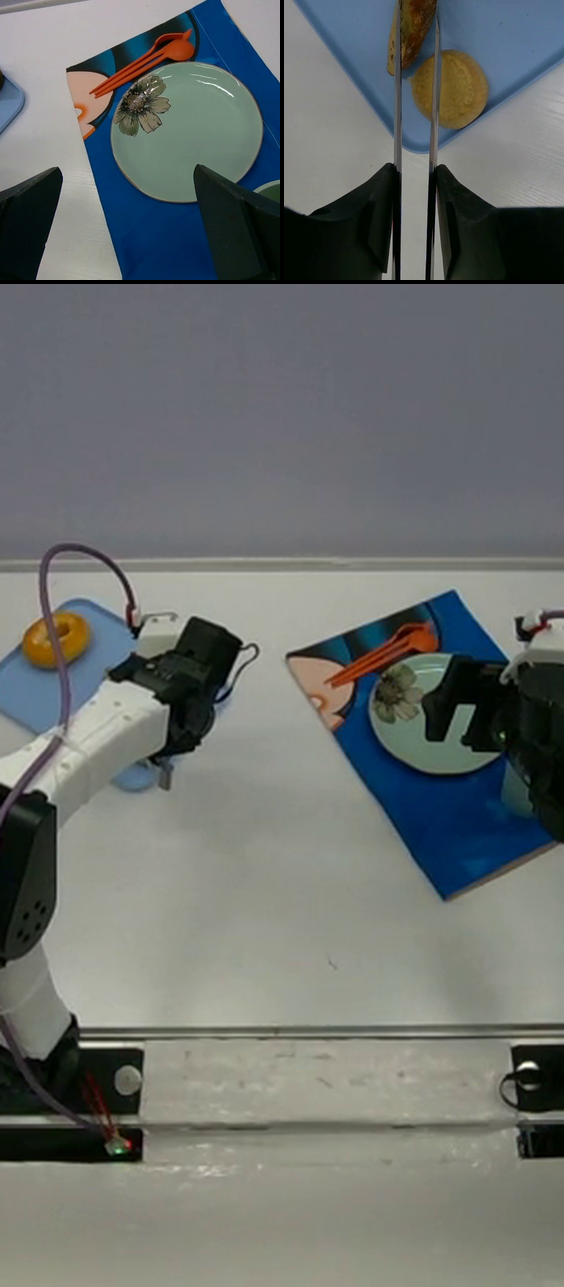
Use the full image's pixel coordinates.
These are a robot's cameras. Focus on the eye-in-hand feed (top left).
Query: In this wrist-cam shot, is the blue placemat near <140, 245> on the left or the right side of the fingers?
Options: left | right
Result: right
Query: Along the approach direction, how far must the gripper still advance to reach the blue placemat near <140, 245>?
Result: 0.6cm.
